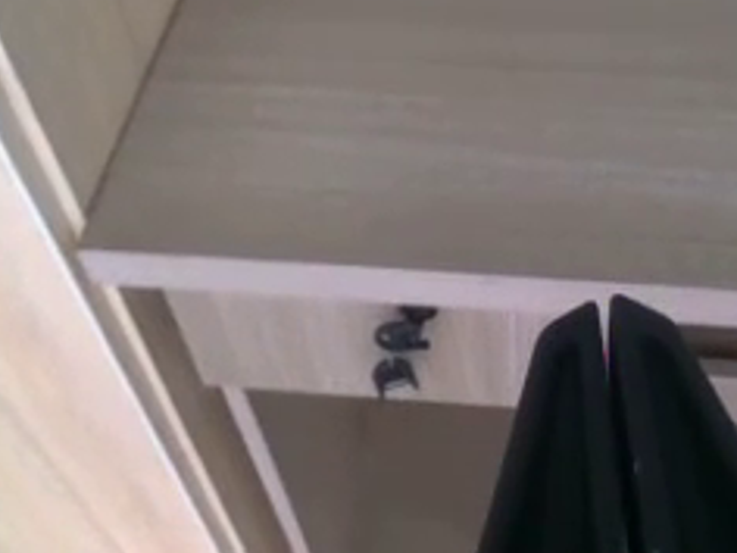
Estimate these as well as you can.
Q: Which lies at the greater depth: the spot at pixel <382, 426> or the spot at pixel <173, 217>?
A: spot at pixel <382, 426>
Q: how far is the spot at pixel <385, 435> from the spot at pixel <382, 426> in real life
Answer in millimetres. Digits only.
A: 13
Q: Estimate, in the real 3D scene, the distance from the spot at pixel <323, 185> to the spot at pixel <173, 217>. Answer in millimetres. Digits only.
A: 71
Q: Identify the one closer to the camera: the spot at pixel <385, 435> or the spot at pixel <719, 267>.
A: spot at pixel <719, 267>
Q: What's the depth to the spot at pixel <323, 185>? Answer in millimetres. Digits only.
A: 500
